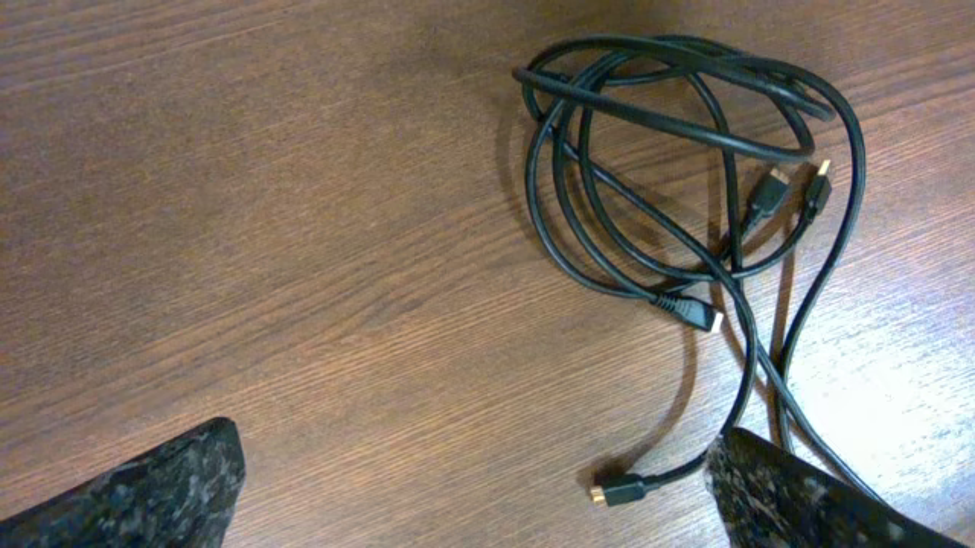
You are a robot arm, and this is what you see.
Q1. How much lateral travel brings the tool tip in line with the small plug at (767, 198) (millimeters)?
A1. 158 to the right

